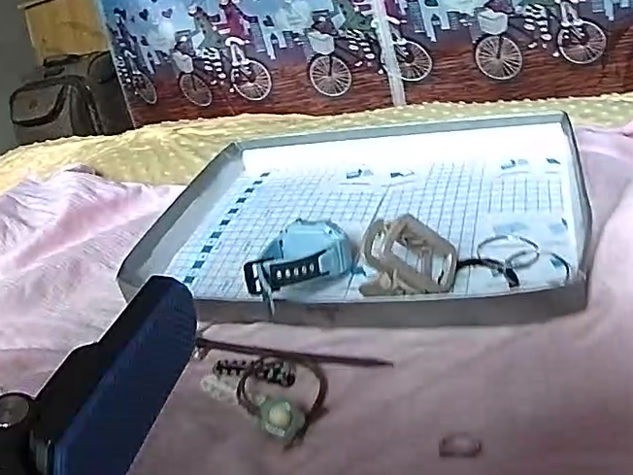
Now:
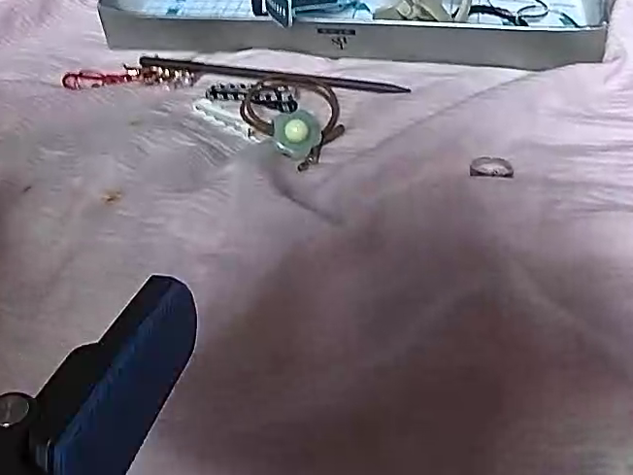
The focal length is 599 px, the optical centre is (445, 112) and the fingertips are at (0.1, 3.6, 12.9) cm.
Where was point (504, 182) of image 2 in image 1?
[473, 461]
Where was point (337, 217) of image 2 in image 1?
out of view
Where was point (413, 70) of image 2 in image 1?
[401, 339]
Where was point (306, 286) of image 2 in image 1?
out of view
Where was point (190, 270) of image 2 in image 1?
out of view
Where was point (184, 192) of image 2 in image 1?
out of view
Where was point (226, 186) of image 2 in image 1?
[215, 469]
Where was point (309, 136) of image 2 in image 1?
[291, 420]
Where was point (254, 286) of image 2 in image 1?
out of view
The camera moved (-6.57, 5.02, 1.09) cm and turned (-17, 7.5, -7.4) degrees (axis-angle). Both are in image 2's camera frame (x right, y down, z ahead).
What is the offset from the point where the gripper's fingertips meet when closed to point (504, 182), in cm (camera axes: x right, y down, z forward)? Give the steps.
Match in image 1: (473, 461)
Lens distortion: significant, but it mostly cancels in the depth
Without the rotation = (473, 461) rotated by (17, -7.5, 7.4) degrees = (366, 250)
Parallax in x = 366 - 504 = -138 px
Pixels from centre = 366 - 445 = -79 px
Depth = (focal length * move right - pixels from centre * move ahead) / parallax = (599 * (-6.57) - (-79) * 1.09) / (-138) = (-3935.43 - (-86.11)) / (-138) = -3849.32 / (-138) = 27.9 cm
Right of the camera = (x - centre x) * depth / focal length = (504 - 445) * 27.9 / 599 = 2.7 cm
Down from the camera = (y - centre y) * depth / focal length = (182 - 112) * 27.9 / 599 = 3.3 cm
Offset = (right, down, depth) - fingertips = (2.7, 3.3, 27.9) - (0.1, 3.6, 12.9) = (2.6, -0.3, 15.0) cm
If I closed now, would that point be between the fingertips? no
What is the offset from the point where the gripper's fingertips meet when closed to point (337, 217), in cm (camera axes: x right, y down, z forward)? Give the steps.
Match in image 1: out of view, so can't triangulate
Depth: about 24.3 cm
Right of the camera = (x - centre x) * depth / focal length = (337 - 445) * 24.3 / 599 = -4.4 cm
Down from the camera = (y - centre y) * depth / focal length = (217 - 112) * 24.3 / 599 = 4.3 cm
Offset = (right, down, depth) - fingertips = (-4.4, 4.3, 24.3) - (0.1, 3.6, 12.9) = (-4.5, 0.7, 11.4) cm
If I closed now, would that point be between the fingertips? no
